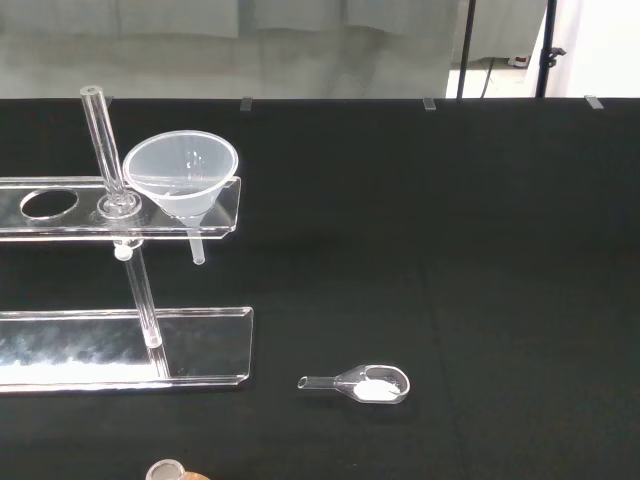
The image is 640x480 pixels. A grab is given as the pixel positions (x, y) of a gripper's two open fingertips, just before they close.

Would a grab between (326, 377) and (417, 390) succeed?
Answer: Yes

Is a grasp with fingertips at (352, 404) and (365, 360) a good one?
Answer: Yes

